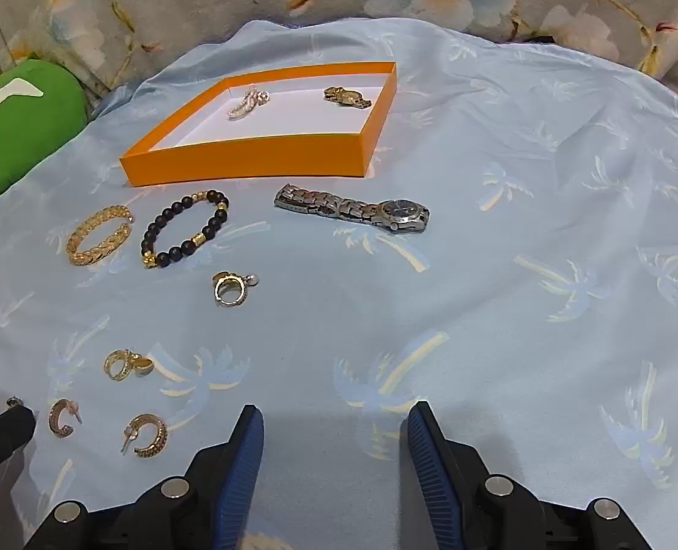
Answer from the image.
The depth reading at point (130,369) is 0.151m.
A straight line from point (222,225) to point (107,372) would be 0.112m long.
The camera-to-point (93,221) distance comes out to 0.255m.
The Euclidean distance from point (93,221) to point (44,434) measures 0.182m.
